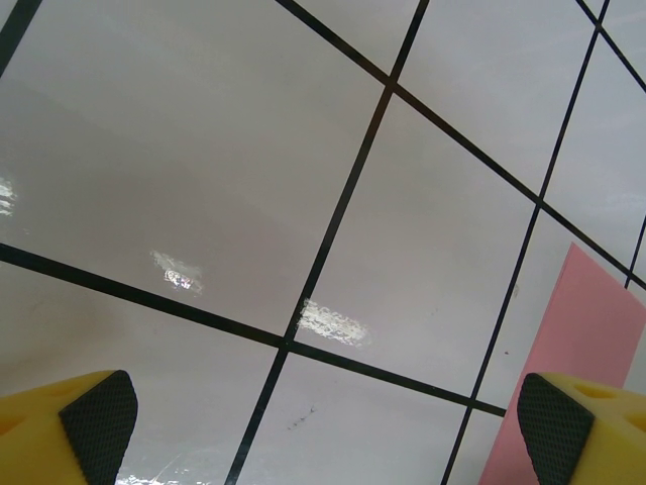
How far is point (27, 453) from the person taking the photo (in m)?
0.063

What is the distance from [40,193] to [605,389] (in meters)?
0.136

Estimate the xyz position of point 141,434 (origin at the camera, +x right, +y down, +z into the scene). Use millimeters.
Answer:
(-52, 55, 114)

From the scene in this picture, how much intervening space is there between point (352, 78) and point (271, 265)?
7.0 cm

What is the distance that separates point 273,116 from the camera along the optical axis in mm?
126

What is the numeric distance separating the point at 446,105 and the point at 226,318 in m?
0.117

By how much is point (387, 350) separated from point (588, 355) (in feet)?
0.475

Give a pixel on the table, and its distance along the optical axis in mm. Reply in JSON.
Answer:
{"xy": [203, 152], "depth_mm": 117}

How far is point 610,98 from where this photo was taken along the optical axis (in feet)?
0.702

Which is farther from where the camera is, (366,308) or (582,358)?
(582,358)

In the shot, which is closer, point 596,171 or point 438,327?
point 438,327

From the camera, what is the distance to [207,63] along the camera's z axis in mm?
115

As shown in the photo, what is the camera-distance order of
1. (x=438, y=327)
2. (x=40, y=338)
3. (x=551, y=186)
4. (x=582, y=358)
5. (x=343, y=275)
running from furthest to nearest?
(x=582, y=358) > (x=551, y=186) > (x=438, y=327) > (x=343, y=275) > (x=40, y=338)

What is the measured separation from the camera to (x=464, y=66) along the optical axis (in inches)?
6.40

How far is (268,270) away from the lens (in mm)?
129

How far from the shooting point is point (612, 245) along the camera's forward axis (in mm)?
226

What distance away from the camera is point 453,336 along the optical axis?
0.171 meters

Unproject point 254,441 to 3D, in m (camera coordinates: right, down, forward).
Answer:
(-0.022, 0.065, 0.131)
